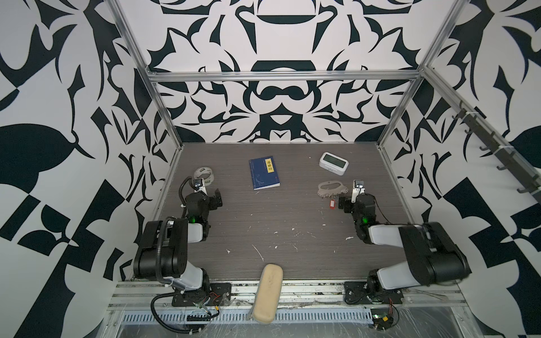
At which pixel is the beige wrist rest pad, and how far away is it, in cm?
(269, 293), 72.4 cm
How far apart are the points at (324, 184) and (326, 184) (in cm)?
1.1
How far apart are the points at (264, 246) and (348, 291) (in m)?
0.342
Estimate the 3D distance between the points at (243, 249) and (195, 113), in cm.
72.0
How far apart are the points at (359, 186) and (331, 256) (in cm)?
29.6
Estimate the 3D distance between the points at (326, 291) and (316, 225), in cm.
25.1
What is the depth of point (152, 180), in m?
1.018
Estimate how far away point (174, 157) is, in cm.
123.6
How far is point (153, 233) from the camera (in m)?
0.487
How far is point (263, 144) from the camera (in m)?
1.256
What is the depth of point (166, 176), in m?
1.147
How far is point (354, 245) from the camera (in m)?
0.872
